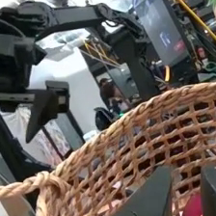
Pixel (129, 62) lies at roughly 0.771 m from the camera.
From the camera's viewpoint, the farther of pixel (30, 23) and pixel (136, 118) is pixel (30, 23).
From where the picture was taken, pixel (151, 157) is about 0.410 m away.
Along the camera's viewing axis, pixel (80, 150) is 0.355 m out.
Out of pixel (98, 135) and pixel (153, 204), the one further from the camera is pixel (98, 135).
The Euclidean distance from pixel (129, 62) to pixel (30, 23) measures 0.272 m.
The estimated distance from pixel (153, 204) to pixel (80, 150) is 0.287 m.
